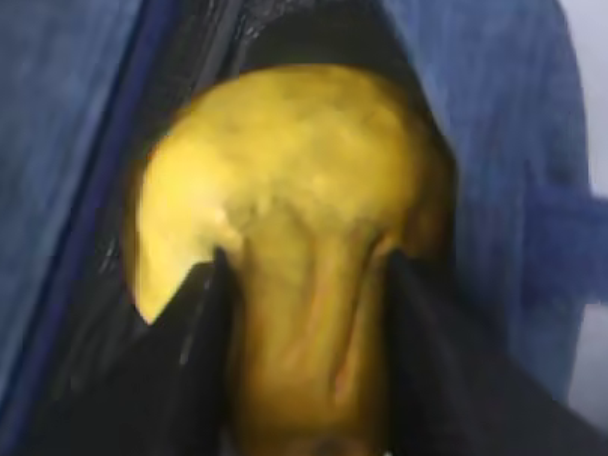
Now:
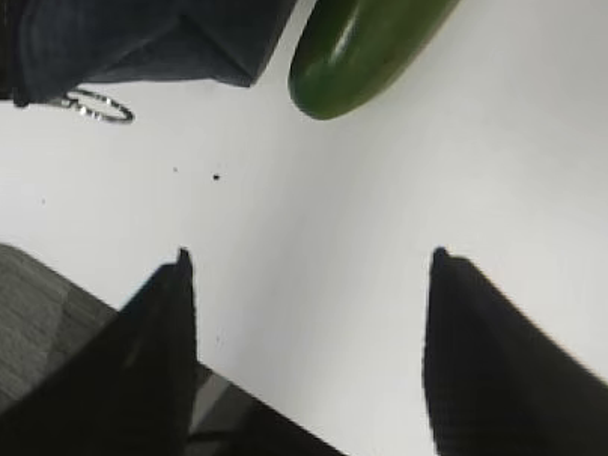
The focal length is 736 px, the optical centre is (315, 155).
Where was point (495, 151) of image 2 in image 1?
out of view
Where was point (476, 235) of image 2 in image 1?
out of view
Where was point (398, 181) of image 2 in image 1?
out of view
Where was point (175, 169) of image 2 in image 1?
out of view
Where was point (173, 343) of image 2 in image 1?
on the gripper
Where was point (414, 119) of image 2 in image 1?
out of view
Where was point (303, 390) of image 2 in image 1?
out of view
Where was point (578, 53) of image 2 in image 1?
out of view
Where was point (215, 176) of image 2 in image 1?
out of view
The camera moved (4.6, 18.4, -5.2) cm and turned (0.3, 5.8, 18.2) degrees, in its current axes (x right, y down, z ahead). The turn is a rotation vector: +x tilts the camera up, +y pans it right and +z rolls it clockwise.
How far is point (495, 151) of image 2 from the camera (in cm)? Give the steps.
Match in image 1: out of view, so can't triangulate
Depth ≈ 29.5 cm
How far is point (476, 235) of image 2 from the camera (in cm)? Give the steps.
Match in image 1: out of view, so can't triangulate
Depth ≈ 29.9 cm
